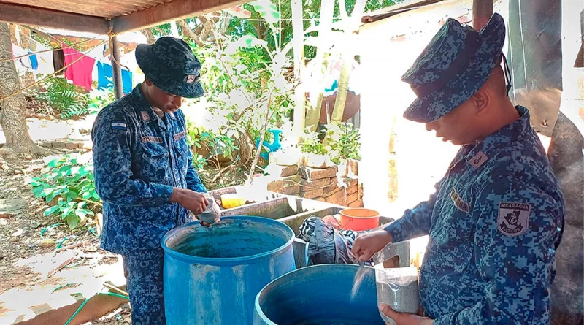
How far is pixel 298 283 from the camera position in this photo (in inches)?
56.4

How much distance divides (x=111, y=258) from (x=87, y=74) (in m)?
6.68

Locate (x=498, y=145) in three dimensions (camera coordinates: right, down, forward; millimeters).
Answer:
(522, -43, 975)

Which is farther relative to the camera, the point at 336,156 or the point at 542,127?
the point at 336,156

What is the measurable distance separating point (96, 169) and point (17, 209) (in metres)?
5.40

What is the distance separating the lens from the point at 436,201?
1207 millimetres

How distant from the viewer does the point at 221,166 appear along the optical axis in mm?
8461

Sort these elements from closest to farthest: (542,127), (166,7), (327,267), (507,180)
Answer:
(507,180), (327,267), (542,127), (166,7)

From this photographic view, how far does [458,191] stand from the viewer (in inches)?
41.0

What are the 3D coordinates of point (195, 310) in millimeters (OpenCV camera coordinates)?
(-412, 628, 1641)

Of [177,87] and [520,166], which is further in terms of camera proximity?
[177,87]

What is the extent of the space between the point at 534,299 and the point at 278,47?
278 inches

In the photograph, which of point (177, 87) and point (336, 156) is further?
point (336, 156)

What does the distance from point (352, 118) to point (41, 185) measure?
7.20 metres

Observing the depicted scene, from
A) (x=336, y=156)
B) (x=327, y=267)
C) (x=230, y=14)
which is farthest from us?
(x=230, y=14)

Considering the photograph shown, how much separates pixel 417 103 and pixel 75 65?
10256 millimetres

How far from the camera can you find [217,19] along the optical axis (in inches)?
399

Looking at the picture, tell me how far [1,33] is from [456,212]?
987 cm

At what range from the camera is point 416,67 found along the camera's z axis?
102 cm

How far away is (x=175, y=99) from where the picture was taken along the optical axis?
78.3 inches

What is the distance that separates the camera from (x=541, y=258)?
0.82m

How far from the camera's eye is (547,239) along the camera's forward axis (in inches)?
32.6

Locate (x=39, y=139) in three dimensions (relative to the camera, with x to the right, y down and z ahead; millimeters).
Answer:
(-7369, -659, 11219)
